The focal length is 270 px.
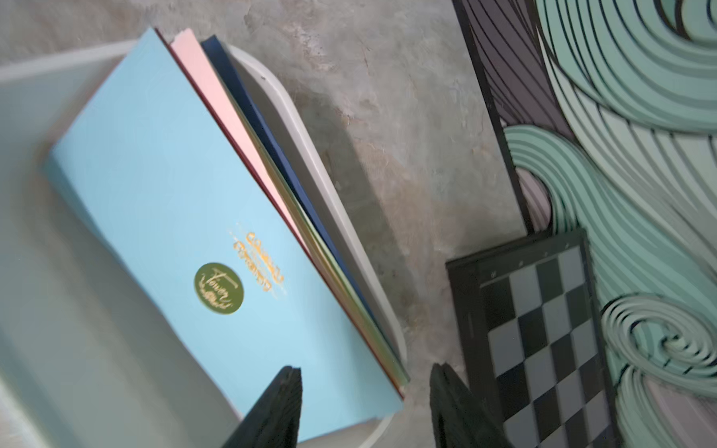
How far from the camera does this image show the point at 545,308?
0.27 m

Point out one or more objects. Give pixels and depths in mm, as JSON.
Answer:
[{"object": "chessboard", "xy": [550, 362], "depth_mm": 273}, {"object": "box", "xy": [297, 126], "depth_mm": 150}]

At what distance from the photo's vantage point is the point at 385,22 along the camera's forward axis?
258 millimetres

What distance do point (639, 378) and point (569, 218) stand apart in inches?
8.34

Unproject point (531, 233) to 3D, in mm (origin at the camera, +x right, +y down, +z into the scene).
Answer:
(223, 12, 343)

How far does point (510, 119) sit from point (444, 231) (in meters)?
0.16

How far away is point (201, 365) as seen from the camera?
17.9 cm

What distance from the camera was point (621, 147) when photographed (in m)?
0.26

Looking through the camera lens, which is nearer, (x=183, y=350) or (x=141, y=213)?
(x=141, y=213)

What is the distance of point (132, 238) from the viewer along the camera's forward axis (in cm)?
15.1

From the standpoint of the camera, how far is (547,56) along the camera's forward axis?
10.94 inches

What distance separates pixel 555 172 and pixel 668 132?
9.0 cm

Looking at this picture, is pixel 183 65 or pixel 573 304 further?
pixel 573 304

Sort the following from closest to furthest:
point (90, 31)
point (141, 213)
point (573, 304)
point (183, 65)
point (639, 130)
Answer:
point (183, 65), point (141, 213), point (90, 31), point (639, 130), point (573, 304)

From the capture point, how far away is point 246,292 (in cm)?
14.7

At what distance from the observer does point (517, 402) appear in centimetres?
25.1

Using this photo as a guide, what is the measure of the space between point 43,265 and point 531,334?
36.9cm

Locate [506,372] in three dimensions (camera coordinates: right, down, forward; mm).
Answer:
(137, 129, 246)
